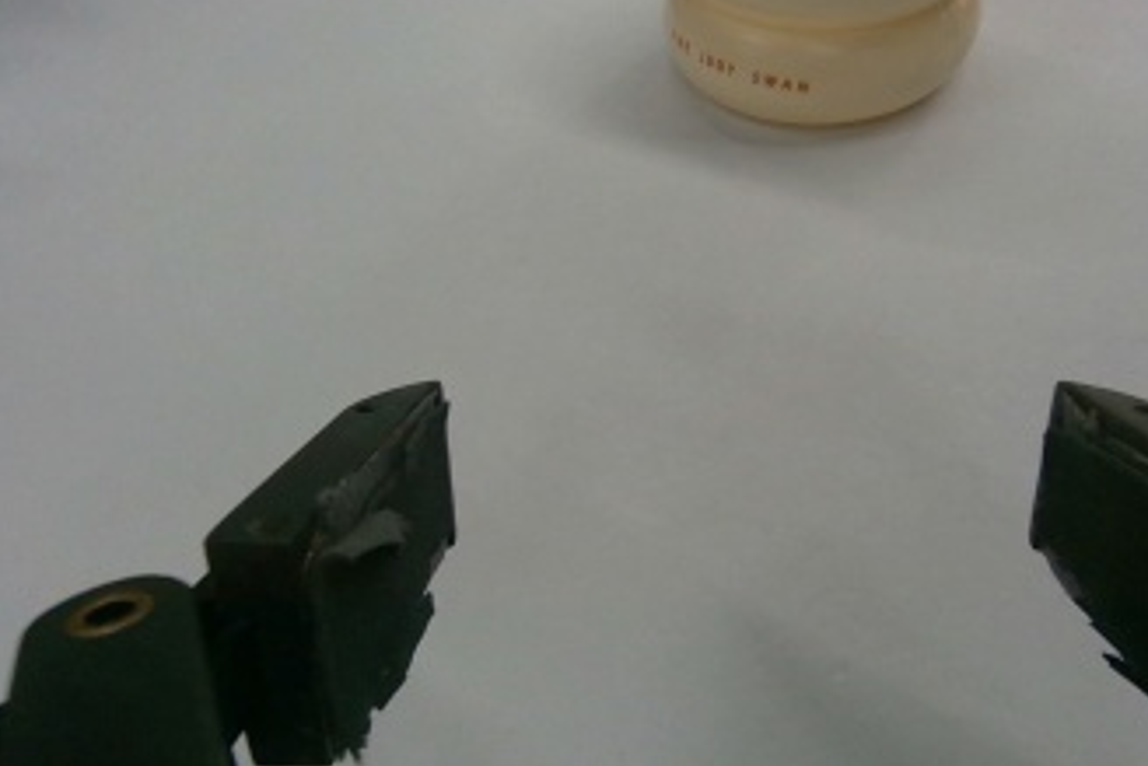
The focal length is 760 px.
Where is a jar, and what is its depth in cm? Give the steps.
Position in the image: (824, 50)
Endpoints: (673, 48), (967, 48)
Span in pixels = 967 − 673 = 294 px
True span ≈ 9.1 cm
Distance from the camera = focal length × true span ÷ span in pixels = 760 × 9.1 ÷ 294 = 23.5 cm
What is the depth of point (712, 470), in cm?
17.3
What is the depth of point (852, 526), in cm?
16.2
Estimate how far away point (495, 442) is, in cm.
18.2
